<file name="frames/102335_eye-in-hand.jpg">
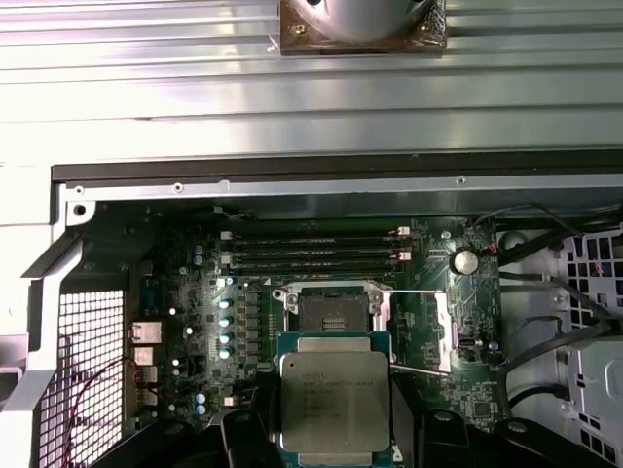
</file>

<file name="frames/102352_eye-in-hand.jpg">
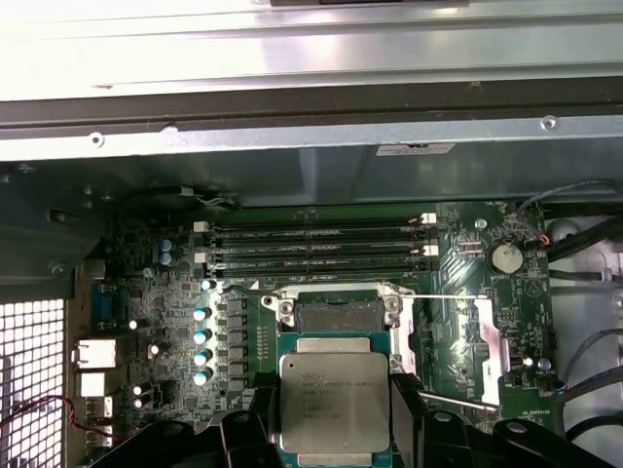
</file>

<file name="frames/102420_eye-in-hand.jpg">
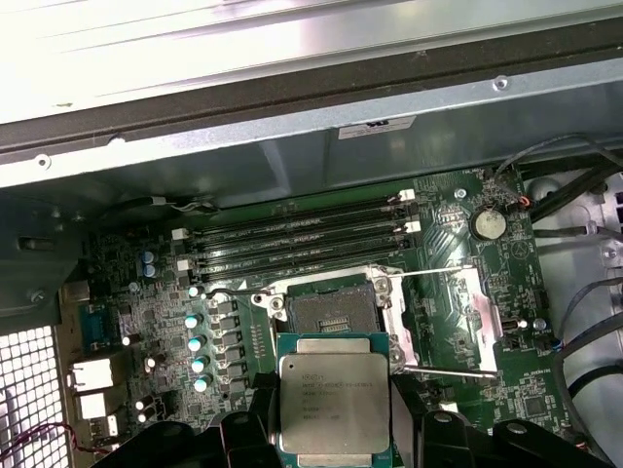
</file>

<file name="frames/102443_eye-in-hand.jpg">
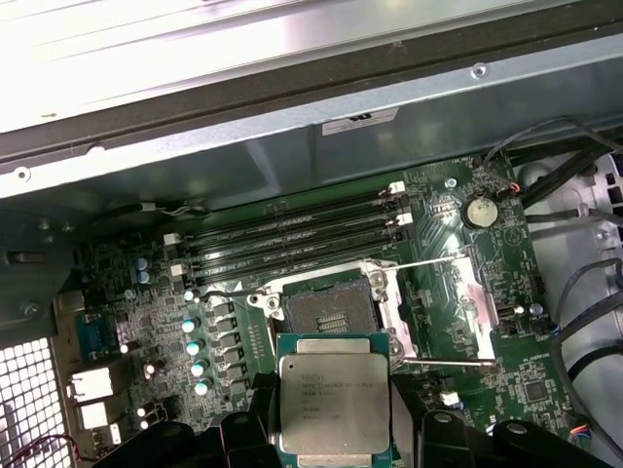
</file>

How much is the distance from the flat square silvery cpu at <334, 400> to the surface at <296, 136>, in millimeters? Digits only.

102

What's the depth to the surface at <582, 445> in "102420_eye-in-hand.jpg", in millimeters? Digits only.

237

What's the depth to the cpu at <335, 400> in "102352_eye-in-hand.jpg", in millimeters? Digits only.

149

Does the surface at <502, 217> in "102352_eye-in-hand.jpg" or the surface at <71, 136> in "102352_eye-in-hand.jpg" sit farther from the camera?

surface at <502, 217> in "102352_eye-in-hand.jpg"

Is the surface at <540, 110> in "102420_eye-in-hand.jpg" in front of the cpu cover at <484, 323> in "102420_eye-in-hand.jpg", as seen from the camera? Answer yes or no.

yes

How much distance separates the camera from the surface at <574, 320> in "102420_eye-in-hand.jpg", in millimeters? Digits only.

268

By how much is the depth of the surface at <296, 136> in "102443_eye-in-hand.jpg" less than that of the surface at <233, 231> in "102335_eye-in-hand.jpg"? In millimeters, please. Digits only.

185

